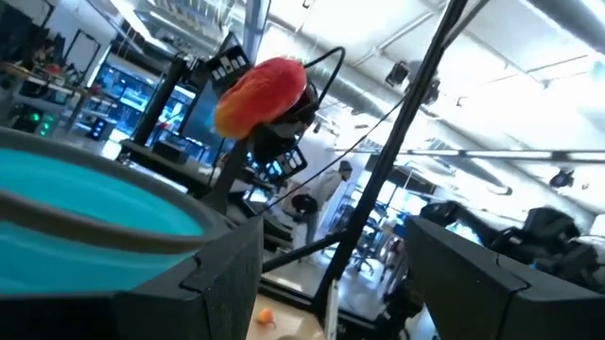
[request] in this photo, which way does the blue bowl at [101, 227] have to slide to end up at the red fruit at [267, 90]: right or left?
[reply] right
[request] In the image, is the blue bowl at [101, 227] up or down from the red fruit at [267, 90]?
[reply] down
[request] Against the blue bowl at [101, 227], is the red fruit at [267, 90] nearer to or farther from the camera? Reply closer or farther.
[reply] farther
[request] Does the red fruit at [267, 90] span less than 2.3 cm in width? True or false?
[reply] false
